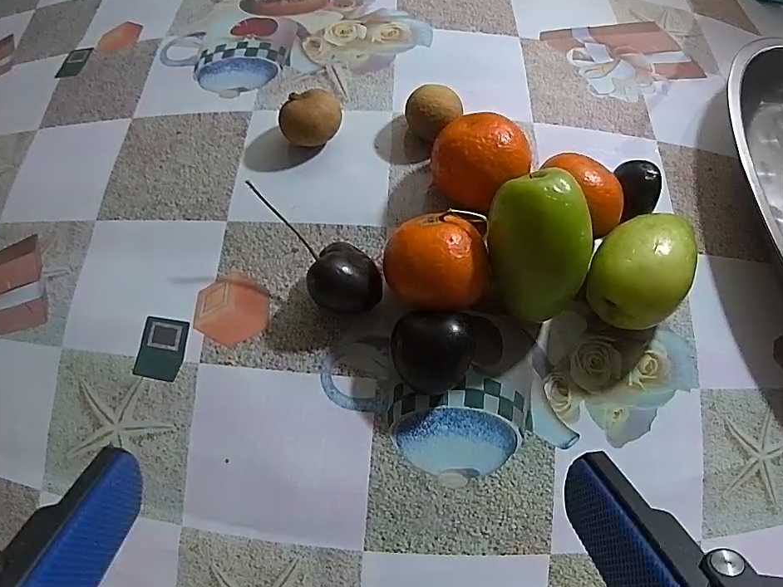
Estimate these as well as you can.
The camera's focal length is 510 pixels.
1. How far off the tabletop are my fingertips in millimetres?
47 millimeters
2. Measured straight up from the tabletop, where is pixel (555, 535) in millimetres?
0 millimeters
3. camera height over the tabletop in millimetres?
181 millimeters
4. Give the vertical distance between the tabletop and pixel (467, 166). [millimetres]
27 millimeters
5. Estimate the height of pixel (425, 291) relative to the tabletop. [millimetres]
25 millimeters
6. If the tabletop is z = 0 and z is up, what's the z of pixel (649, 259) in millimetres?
33 millimeters
